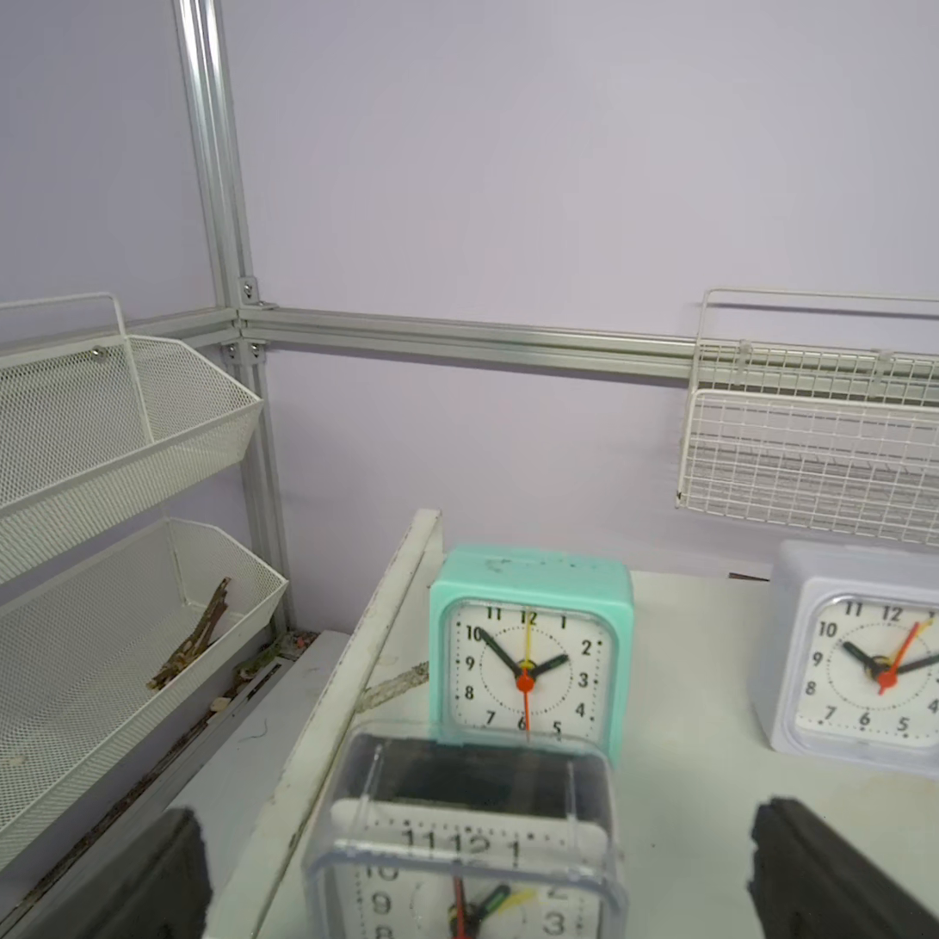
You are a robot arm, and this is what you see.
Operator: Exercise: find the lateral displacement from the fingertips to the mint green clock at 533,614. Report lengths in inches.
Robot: Should be 0.6 inches to the right.
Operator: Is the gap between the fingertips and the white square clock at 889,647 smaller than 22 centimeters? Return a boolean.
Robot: True
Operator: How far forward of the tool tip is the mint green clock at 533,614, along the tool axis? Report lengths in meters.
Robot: The mint green clock at 533,614: 0.079 meters.
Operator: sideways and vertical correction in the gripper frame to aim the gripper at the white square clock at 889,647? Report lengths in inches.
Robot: Move 5.0 inches to the right and 1.2 inches down.
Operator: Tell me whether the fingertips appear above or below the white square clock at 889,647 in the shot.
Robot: The fingertips appear below the white square clock at 889,647 in the shot.
